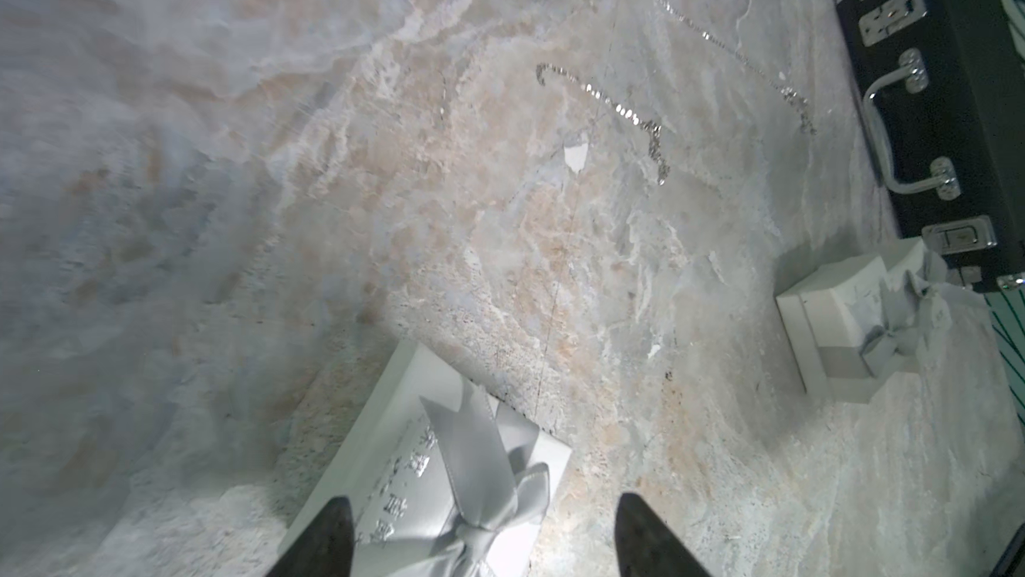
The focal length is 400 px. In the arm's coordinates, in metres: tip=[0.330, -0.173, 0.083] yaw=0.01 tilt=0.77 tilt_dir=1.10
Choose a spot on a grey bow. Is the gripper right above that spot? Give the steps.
Grey bow: pixel (476, 535)
Spot straight below the gripper: (437, 471)
Gap right in the picture ≈ 0.012 m
Gap up in the picture ≈ -0.019 m
Picture right, in the arm's axes = (cos(yaw), sin(yaw)) = (cos(0.01), sin(0.01)) = (1.000, 0.010)
Picture up, in the arm's axes = (-sin(yaw), cos(yaw)) = (-0.010, 1.000)
Move = gap right × picture right + gap up × picture up = 0.012 × (1.000, 0.010) + (-0.019) × (-0.010, 1.000) = (0.012, -0.019) m
New position = tip + move = (0.330, -0.173) + (0.012, -0.019) = (0.342, -0.192) m
Length of the move = √(0.012² + (-0.019)²) = 0.022 m
Lined up (within 0.02 m)? 0.022 ≥ 0.02, so no
